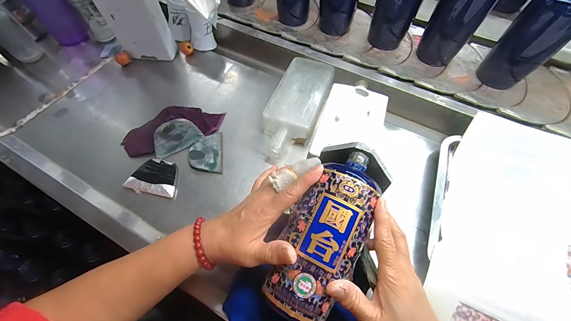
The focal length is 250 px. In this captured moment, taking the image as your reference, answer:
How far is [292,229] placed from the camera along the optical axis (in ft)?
0.863

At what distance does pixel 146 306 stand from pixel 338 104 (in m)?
0.400

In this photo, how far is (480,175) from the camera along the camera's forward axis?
1.333ft

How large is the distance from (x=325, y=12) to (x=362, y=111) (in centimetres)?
26.8

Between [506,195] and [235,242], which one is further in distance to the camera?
[506,195]

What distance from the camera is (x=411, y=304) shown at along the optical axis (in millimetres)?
223

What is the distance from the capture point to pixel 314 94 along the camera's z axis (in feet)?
1.496

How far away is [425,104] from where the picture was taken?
1.544 feet

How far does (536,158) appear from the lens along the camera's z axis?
405mm

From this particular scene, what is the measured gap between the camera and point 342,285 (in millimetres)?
230

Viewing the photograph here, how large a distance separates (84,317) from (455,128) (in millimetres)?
597

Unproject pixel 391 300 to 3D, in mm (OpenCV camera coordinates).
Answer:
(96, 128, 226)

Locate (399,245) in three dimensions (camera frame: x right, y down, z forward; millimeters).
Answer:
(122, 91, 265)

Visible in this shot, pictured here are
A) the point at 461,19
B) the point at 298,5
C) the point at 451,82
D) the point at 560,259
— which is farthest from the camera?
the point at 298,5

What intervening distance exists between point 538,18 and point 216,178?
57.6 cm

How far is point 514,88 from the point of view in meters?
0.484

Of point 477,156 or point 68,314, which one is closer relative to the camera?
point 68,314

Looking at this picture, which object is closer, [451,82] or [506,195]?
[506,195]

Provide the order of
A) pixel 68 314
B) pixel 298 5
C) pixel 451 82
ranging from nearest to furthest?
pixel 68 314
pixel 451 82
pixel 298 5

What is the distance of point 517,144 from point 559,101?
0.545 ft

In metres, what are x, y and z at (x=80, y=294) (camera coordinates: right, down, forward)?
(-0.213, 0.139, 0.256)

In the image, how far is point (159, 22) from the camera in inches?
19.85

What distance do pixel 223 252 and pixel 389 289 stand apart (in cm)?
16.9
